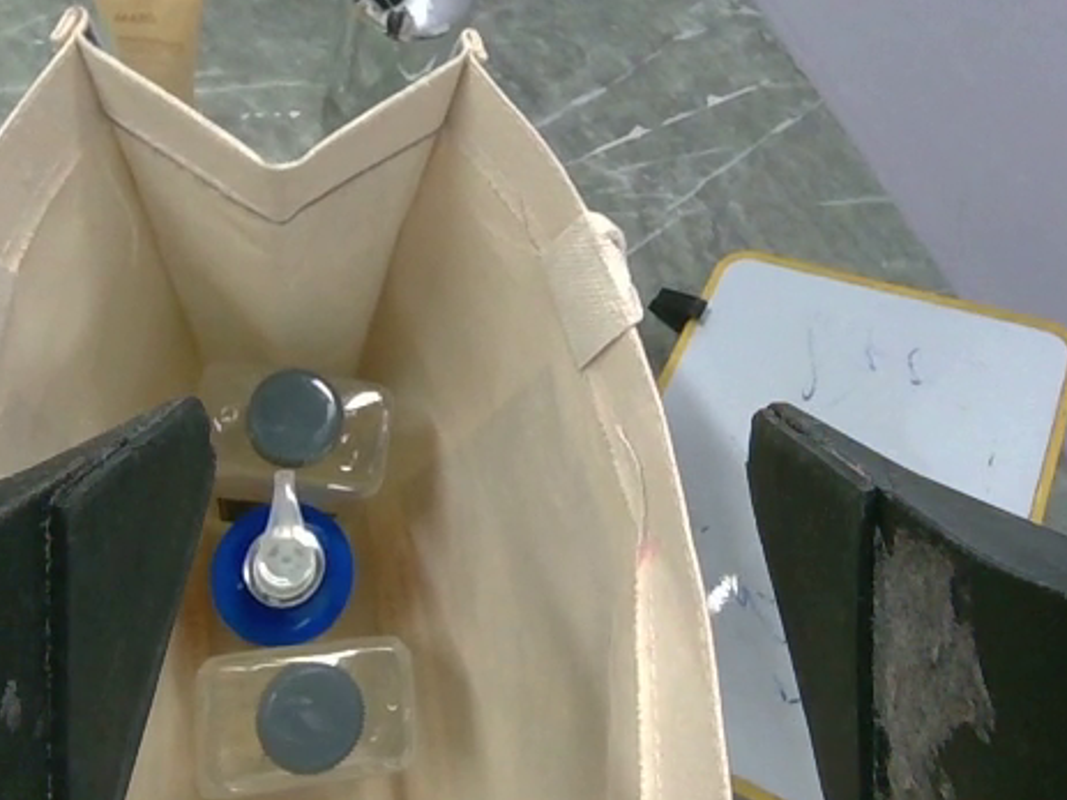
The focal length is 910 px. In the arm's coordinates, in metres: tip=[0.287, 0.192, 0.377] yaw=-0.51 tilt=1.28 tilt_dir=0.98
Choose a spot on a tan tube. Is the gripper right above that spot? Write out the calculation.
Tan tube: at (153, 12)
Going straight down, the gripper lands at: (355, 562)
Offset right in the picture ≈ -0.114 m
Offset up in the picture ≈ 0.257 m
Picture right, in the arm's axes = (cos(yaw), sin(yaw)) = (cos(-0.51), sin(-0.51)) = (0.873, -0.488)
Picture up, in the arm's axes = (-sin(yaw), cos(yaw)) = (0.488, 0.873)
Move = offset right × picture right + offset up × picture up = -0.114 × (0.873, -0.488) + 0.257 × (0.488, 0.873) = (0.026, 0.280) m
Target = tip + move = (0.287, 0.192) + (0.026, 0.280) = (0.313, 0.472) m
Length of the move = √(0.026² + 0.280²) = 0.281 m
Lined up (within 0.02 m)? 0.281 ≥ 0.02, so no
